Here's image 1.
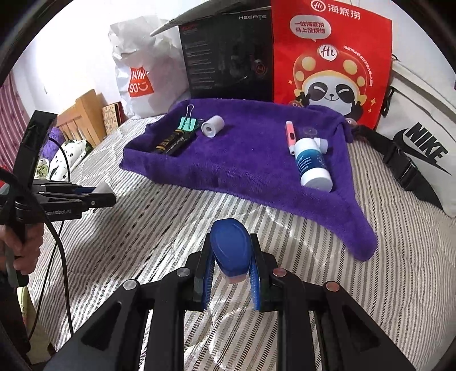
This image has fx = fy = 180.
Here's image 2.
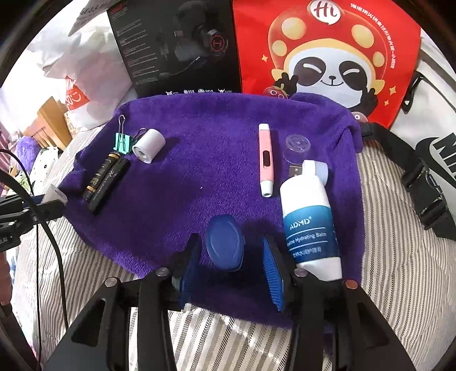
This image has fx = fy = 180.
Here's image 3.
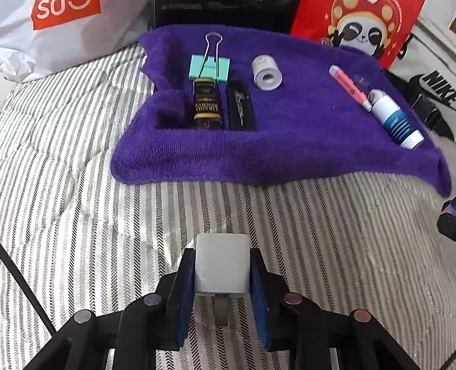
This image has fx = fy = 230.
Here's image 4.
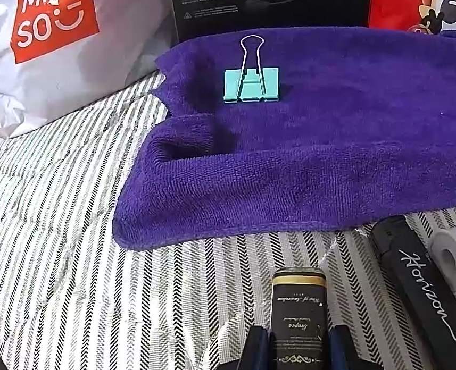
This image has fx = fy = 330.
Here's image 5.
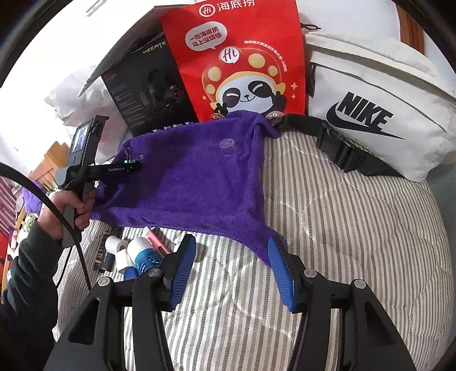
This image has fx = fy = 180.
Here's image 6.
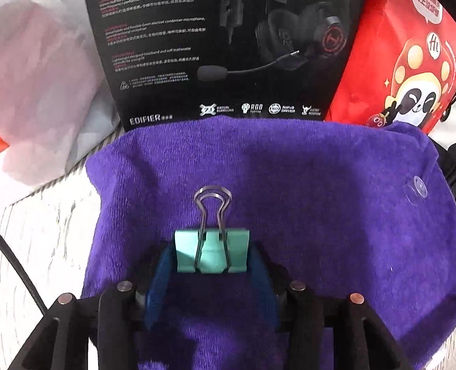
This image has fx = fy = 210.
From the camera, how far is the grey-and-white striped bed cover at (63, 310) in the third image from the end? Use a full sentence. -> Along the camera's viewing axis, the grey-and-white striped bed cover at (63, 310) in the third image from the end is 5.7 inches out.
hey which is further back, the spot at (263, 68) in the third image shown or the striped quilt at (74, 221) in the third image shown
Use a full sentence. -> Of the spot at (263, 68) in the third image shown and the striped quilt at (74, 221) in the third image shown, the one farther from the camera is the spot at (263, 68) in the third image shown.
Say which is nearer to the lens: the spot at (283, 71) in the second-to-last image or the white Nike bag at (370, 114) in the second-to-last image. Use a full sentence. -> Looking at the spot at (283, 71) in the second-to-last image and the white Nike bag at (370, 114) in the second-to-last image, the camera sits closer to the white Nike bag at (370, 114) in the second-to-last image.
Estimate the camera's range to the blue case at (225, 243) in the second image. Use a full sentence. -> The distance from the camera to the blue case at (225, 243) in the second image comes out to 4.0 inches.
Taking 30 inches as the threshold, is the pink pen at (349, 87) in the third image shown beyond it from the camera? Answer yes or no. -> No.
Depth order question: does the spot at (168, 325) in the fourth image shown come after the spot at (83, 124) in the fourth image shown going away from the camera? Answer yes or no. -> No.
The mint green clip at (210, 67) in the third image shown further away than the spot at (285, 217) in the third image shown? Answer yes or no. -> Yes.
